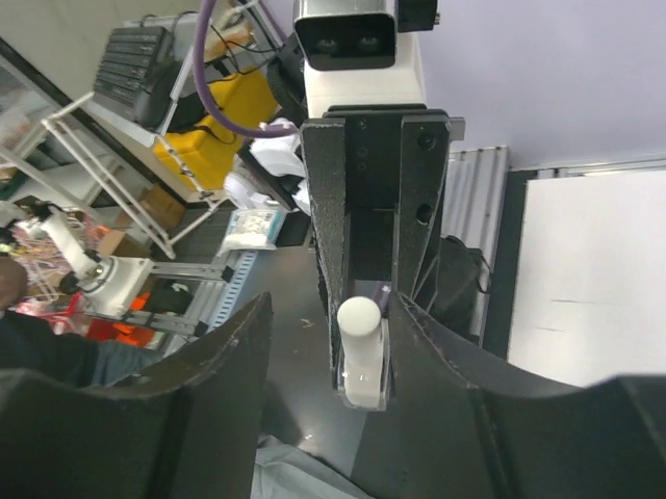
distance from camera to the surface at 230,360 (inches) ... 3.5
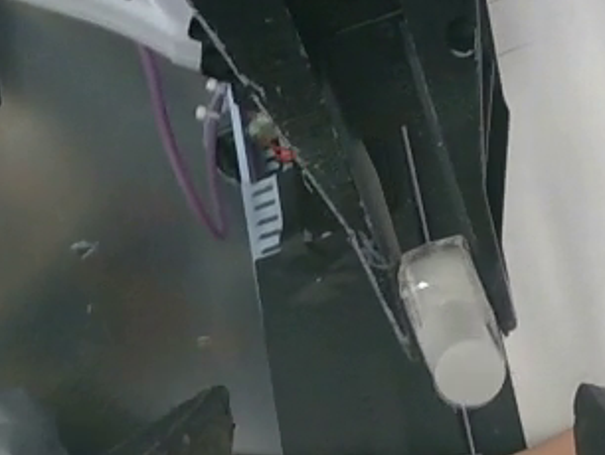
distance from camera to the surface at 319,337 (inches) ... 20.8
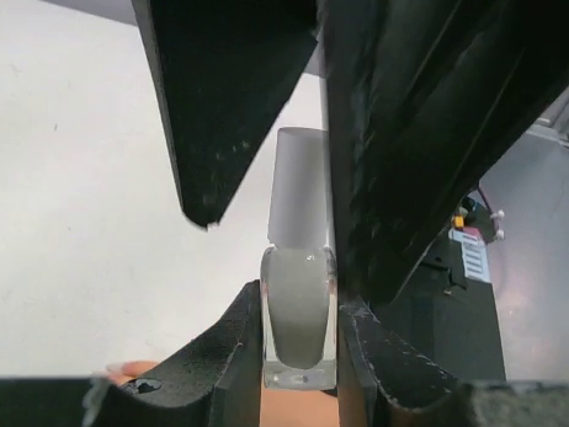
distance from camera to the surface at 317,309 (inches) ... 4.9
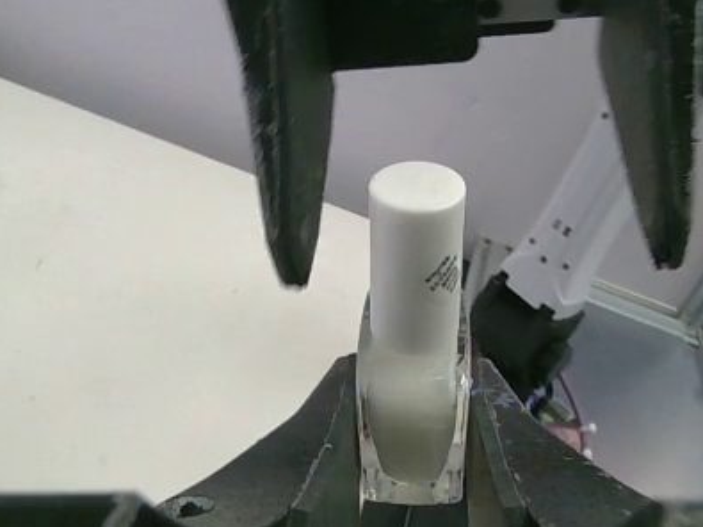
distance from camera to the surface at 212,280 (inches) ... 27.6
